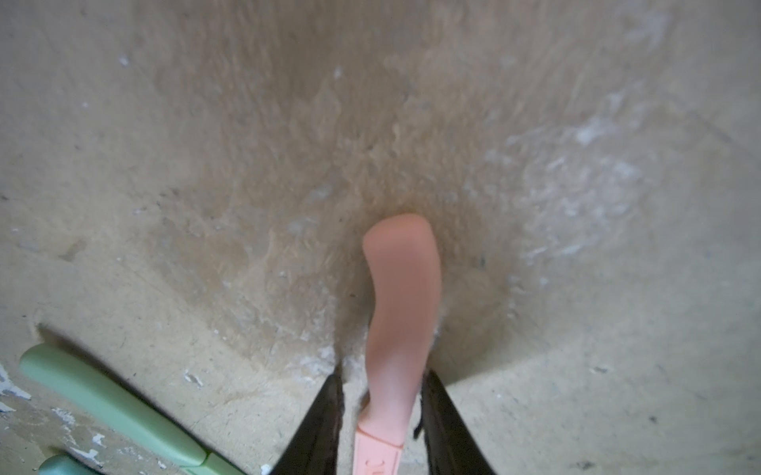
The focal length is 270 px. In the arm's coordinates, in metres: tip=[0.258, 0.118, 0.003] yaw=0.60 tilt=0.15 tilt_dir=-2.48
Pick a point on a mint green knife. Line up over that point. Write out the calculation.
Mint green knife: at (104, 390)
Where the gripper would land: (380, 388)
Error right in the image ≈ -0.124 m
Error up in the image ≈ -0.023 m
Image right, in the arm's axes = (cos(yaw), sin(yaw)) = (cos(0.60), sin(0.60)) = (0.825, 0.565)
Image up, in the arm's axes = (-sin(yaw), cos(yaw)) = (-0.565, 0.825)
Move = error right × image right + error up × image up = -0.124 × (0.825, 0.565) + (-0.023) × (-0.565, 0.825) = (-0.089, -0.089) m
New position = tip + move = (0.258, 0.118) + (-0.089, -0.089) = (0.169, 0.029) m
Distance to move = √((-0.089)² + (-0.089)²) = 0.126 m
Lined up to begin with (within 0.02 m)? 0.126 ≥ 0.02, so no
